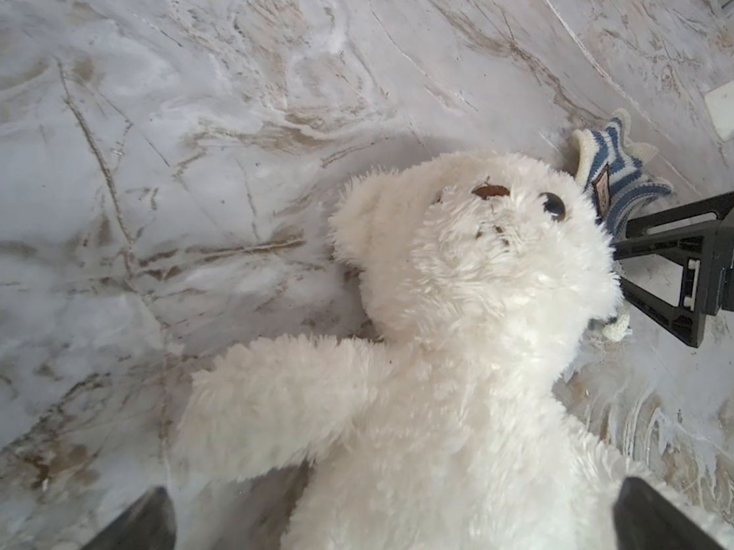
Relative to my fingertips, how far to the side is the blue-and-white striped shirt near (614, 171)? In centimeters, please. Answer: 19.4 centimeters right
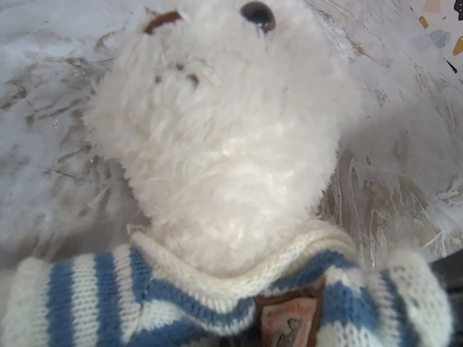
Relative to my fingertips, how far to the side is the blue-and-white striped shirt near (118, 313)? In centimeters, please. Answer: 3.8 centimeters left
